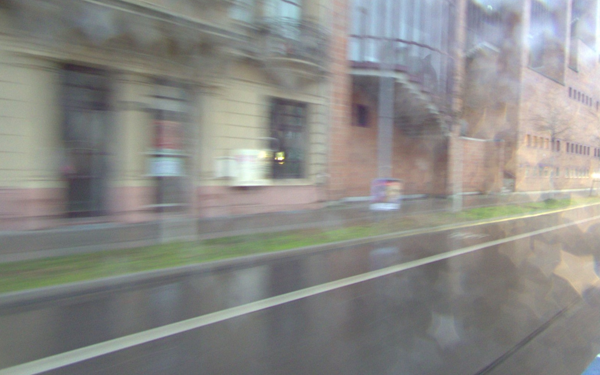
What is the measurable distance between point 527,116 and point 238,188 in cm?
2157

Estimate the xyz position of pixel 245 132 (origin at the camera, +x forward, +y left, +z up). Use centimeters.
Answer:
(1078, 158, 156)

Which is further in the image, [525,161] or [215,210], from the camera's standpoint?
[525,161]

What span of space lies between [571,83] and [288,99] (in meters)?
28.3

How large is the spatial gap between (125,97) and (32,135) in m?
2.00

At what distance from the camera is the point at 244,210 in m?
10.8

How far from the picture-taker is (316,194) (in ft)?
41.0

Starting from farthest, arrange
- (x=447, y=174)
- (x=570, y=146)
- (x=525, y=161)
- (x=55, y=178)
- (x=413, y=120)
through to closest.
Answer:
(x=570, y=146) → (x=525, y=161) → (x=447, y=174) → (x=413, y=120) → (x=55, y=178)

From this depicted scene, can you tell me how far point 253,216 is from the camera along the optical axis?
407 inches

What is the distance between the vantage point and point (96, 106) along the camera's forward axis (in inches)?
348

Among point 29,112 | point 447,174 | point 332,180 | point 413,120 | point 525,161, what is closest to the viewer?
point 29,112

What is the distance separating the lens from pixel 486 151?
22.5 metres

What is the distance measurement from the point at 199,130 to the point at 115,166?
219cm

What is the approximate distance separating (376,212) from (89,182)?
292 inches

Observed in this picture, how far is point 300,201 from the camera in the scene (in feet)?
39.8

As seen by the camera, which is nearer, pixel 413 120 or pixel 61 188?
pixel 61 188

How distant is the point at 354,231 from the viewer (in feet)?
29.3

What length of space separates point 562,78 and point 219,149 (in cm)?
3018

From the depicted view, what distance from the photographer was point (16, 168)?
767cm

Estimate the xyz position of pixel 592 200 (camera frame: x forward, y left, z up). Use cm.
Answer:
(2078, -1691, -72)

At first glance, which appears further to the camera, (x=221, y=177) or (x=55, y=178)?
(x=221, y=177)

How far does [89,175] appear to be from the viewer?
8886mm

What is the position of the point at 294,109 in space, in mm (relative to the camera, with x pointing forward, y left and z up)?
(13241, 196, 2717)
